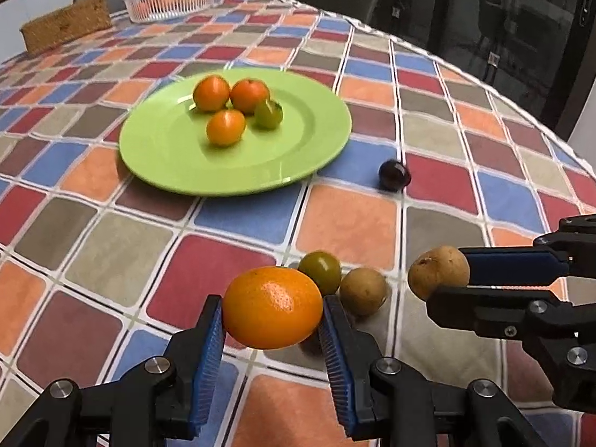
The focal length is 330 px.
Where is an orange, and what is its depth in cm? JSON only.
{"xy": [272, 307], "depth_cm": 10.5}
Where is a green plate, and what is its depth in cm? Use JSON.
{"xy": [168, 156], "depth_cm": 27.7}
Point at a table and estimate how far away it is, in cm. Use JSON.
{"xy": [61, 243], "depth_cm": 22.5}
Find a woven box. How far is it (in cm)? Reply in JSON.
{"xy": [65, 27], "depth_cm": 64.1}
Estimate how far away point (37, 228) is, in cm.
23.6
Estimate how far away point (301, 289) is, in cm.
11.1
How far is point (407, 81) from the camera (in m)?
0.406
